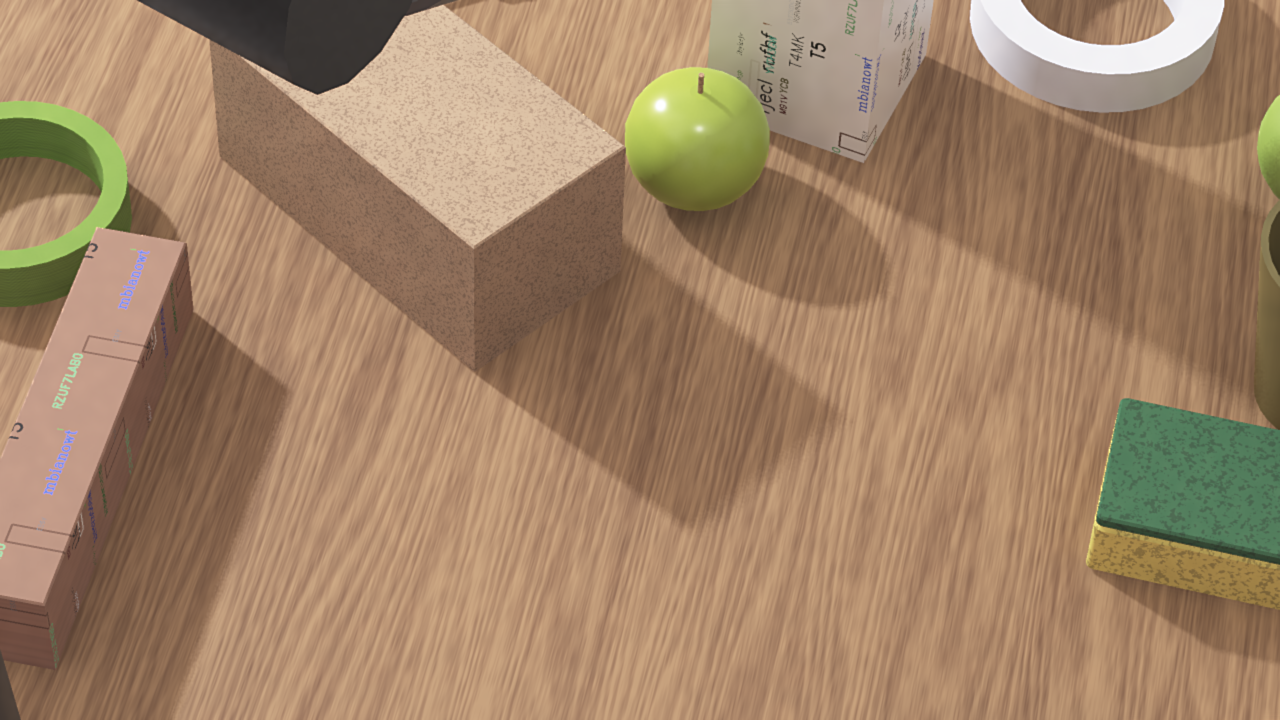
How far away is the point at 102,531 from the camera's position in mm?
1313

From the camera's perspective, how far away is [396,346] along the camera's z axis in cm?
139.0

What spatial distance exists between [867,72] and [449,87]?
0.180m

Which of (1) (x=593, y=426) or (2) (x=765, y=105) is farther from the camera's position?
(2) (x=765, y=105)

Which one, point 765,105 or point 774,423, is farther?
point 765,105

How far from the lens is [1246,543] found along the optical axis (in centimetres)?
129.6

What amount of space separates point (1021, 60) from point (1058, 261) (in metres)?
0.105

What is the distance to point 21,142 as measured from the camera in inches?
56.88

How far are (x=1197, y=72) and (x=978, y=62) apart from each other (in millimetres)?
97

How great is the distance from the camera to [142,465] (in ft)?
4.415

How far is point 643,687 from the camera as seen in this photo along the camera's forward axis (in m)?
1.285

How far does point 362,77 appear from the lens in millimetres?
1381

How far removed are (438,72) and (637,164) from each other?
3.76 inches

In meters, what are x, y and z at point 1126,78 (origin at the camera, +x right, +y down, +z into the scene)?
(0.213, -0.123, 1.476)

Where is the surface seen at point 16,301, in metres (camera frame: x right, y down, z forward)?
(-0.257, -0.024, 1.394)

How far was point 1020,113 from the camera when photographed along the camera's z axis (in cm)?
148.9

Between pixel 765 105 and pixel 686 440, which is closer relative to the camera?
pixel 686 440
